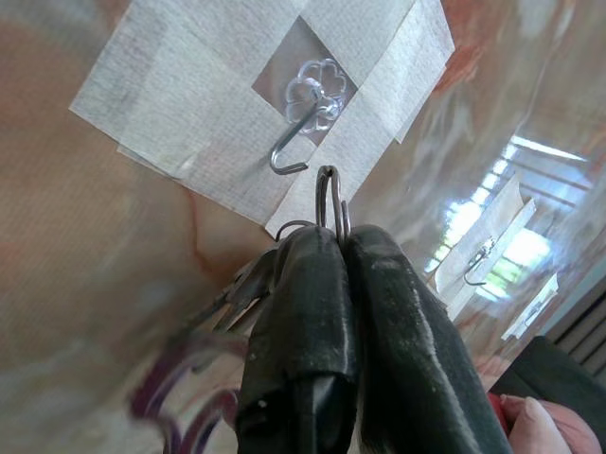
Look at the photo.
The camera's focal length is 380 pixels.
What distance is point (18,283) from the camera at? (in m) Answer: 0.089 metres
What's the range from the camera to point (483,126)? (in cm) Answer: 18.6 centimetres
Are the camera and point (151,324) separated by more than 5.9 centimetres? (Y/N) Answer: Y
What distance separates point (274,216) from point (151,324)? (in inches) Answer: 2.1 inches
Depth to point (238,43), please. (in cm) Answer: 9.1 centimetres
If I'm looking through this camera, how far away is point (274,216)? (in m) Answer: 0.129 metres
